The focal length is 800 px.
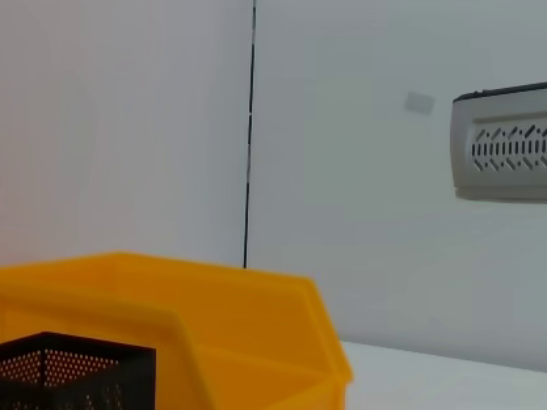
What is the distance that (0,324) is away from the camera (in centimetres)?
51.4

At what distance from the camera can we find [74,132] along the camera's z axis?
2.191 ft

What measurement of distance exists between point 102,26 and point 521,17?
0.401 m

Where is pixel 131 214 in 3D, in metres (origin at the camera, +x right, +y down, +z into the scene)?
(-0.131, 0.008, 0.742)

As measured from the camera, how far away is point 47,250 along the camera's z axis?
25.62 inches

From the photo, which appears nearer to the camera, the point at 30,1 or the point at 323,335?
the point at 323,335

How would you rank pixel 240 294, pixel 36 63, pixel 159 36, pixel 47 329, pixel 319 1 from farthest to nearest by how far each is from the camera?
pixel 319 1 → pixel 159 36 → pixel 36 63 → pixel 240 294 → pixel 47 329

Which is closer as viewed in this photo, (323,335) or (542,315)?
(323,335)

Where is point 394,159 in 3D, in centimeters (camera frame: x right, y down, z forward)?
(12.8, -4.9, 84.2)

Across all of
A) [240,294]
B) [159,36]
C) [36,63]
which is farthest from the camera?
[159,36]

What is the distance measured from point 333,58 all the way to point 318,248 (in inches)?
8.28

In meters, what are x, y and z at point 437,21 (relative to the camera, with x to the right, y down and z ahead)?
(0.168, -0.189, 0.813)

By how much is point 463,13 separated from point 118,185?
383mm

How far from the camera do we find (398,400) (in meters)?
0.667

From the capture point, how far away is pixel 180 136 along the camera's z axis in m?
0.801

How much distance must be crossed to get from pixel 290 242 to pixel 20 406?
1.912 feet

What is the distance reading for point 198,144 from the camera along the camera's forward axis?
830 mm

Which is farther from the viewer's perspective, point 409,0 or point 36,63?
point 409,0

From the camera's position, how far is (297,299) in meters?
0.532

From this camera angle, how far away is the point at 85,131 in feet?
2.233

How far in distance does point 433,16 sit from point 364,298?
12.11 inches

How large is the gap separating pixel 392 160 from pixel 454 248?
112mm

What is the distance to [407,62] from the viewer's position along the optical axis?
829 millimetres
